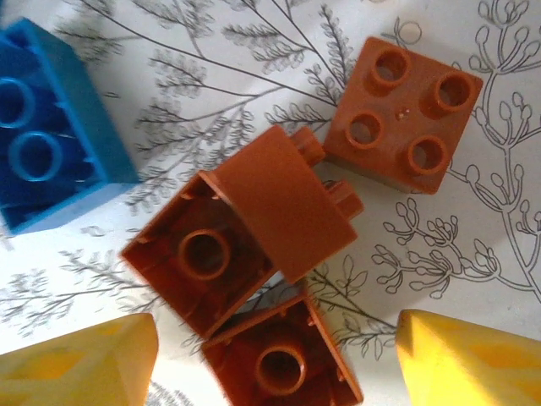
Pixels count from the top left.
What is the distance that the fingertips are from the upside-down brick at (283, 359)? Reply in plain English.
Straight-line range from the fingertips to the upside-down brick at (283, 359): 0.8cm.
